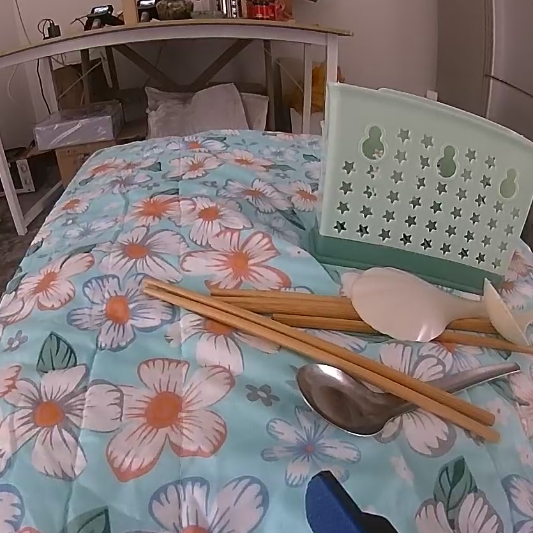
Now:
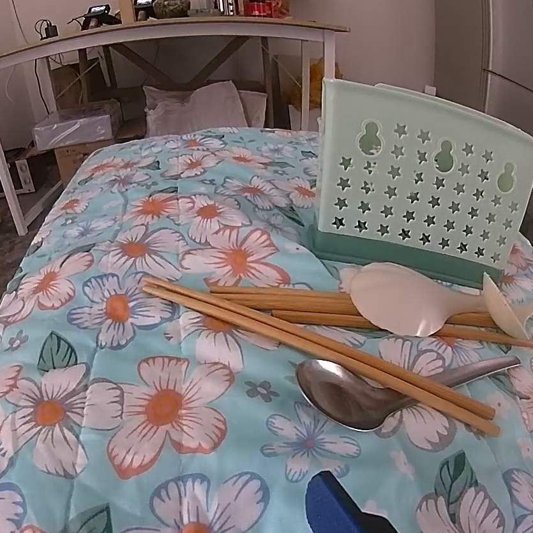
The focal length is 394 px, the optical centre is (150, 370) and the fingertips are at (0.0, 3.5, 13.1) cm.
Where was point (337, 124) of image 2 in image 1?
[340, 129]
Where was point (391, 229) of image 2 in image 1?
[393, 234]
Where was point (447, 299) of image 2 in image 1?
[447, 304]
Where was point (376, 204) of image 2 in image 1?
[378, 209]
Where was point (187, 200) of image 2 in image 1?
[188, 202]
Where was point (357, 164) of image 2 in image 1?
[359, 168]
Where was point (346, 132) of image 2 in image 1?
[350, 136]
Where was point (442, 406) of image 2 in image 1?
[442, 412]
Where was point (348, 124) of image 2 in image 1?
[351, 129]
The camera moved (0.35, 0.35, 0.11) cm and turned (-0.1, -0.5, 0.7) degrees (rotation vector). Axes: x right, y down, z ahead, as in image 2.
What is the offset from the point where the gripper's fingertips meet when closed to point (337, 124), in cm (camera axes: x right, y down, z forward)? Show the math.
In image 1: (340, 129)
Lens distortion: too large to triangulate
Estimated depth ≈ 20.3 cm
Right of the camera ≈ 12.5 cm
Down from the camera ≈ -16.4 cm
From the fingertips = (right, down, depth) - fingertips = (12.5, -16.4, 20.3) - (0.0, 3.5, 13.1) = (12.5, -19.9, 7.2) cm
Between the fingers? no
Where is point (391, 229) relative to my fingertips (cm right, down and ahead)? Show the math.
In image 1: (393, 234)
Lens distortion: too large to triangulate
Estimated depth ≈ 24.5 cm
Right of the camera ≈ 18.4 cm
Down from the camera ≈ -10.8 cm
From the fingertips = (right, down, depth) - fingertips = (18.4, -10.8, 24.5) - (0.0, 3.5, 13.1) = (18.4, -14.3, 11.4) cm
Between the fingers? no
